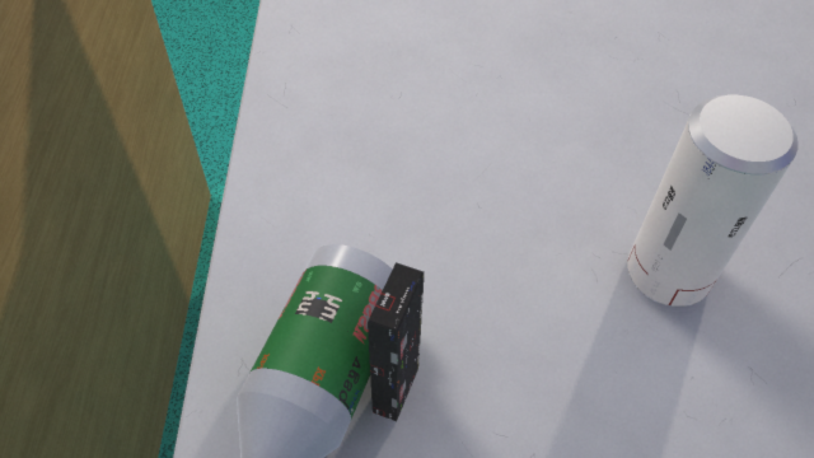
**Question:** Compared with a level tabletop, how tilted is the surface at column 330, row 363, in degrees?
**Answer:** 28

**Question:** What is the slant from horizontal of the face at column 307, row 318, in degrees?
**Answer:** 14

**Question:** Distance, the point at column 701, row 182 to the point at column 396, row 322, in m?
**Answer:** 0.171

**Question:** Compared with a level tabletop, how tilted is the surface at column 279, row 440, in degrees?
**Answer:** 35

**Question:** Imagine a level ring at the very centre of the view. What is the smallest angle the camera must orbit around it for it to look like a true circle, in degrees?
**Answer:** 36

